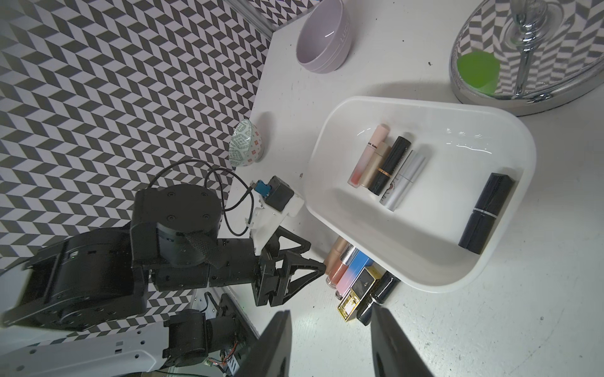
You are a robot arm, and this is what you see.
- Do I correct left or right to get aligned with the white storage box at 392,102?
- right
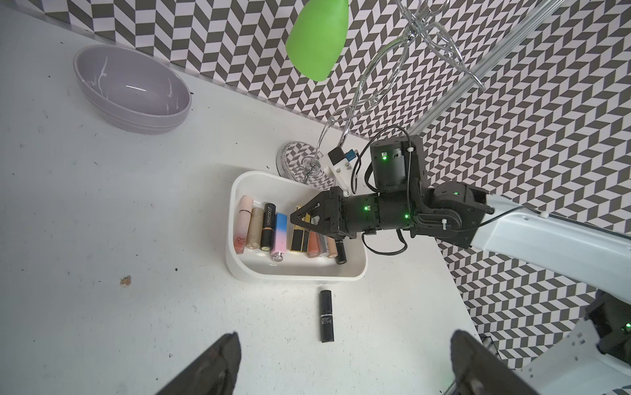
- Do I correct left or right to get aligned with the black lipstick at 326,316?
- left
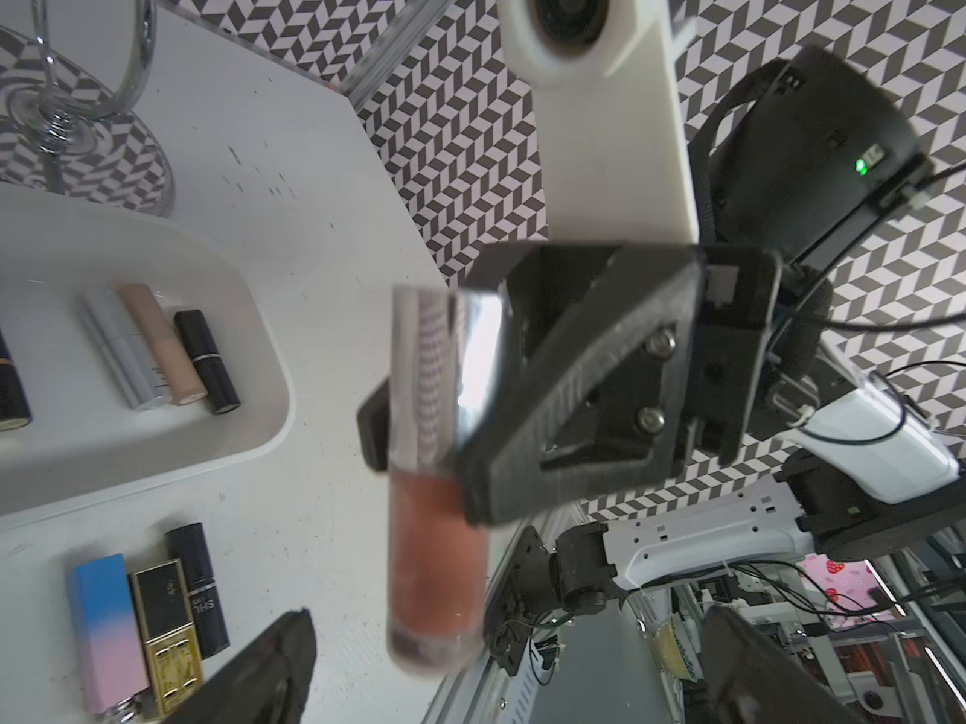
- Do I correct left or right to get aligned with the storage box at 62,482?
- left
